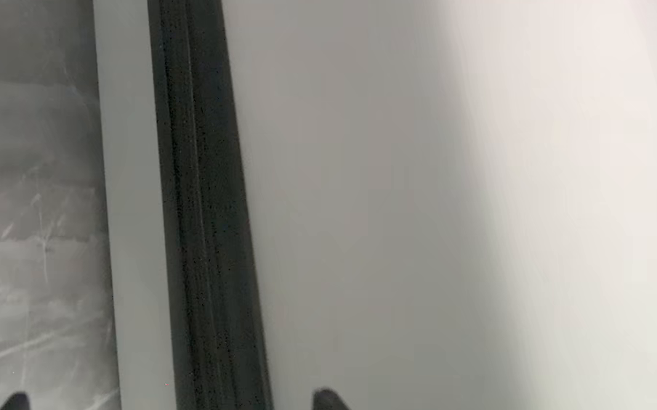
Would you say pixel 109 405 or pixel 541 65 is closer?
pixel 541 65

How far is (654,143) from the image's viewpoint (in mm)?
123

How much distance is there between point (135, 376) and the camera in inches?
8.16

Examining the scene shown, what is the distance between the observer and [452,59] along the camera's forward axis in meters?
0.10

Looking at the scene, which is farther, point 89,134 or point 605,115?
point 89,134

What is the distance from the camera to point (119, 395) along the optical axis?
0.773 feet

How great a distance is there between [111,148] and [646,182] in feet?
0.65

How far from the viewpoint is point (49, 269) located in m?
0.22

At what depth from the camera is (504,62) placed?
0.11m

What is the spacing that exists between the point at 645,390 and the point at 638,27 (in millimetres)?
70

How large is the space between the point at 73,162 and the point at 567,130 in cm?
21.7

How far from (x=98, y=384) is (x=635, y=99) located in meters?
0.23

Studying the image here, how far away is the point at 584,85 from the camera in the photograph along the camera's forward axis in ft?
0.38

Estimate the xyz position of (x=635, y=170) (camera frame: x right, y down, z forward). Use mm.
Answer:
(58, -8, 119)

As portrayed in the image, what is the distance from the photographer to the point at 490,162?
0.340 feet

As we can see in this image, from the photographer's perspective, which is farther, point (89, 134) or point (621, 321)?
point (89, 134)

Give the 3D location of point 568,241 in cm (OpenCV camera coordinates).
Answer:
(4.2, 0.5, 10.8)
